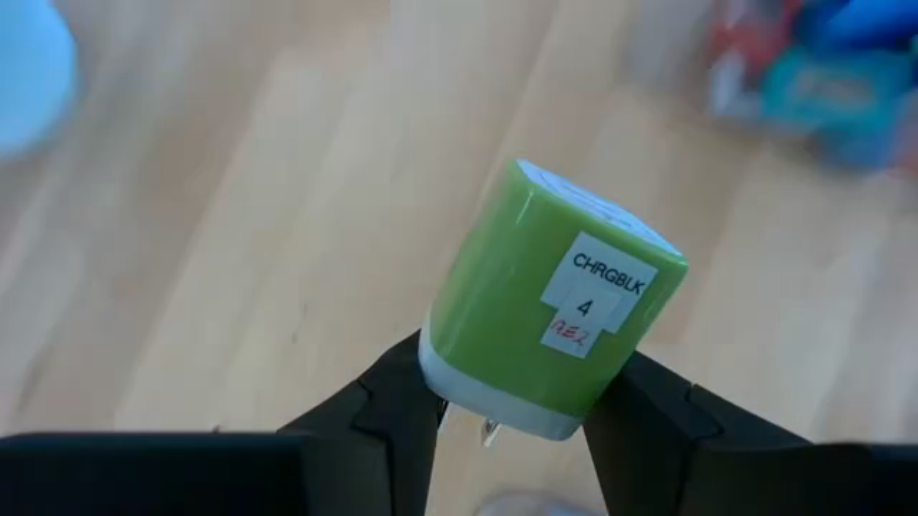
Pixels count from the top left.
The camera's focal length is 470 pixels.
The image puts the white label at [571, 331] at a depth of 3 inches.
